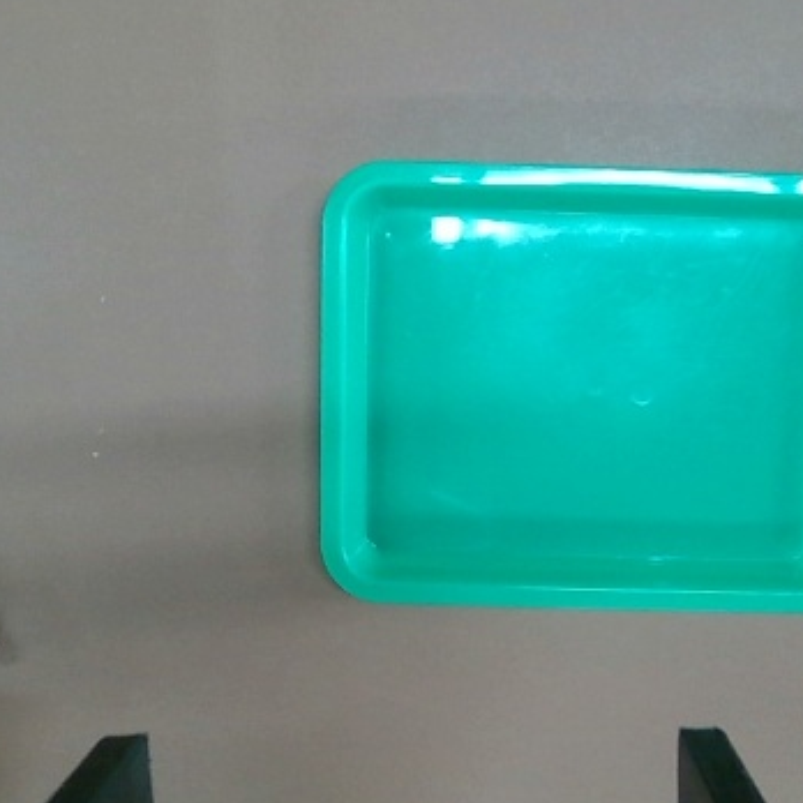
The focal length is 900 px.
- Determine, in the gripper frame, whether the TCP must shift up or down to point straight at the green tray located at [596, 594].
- Down
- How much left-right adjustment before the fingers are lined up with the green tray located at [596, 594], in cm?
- Right 8.9 cm
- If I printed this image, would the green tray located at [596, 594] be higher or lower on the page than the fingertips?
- Higher
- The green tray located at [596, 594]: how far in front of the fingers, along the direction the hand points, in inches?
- 14.7 in
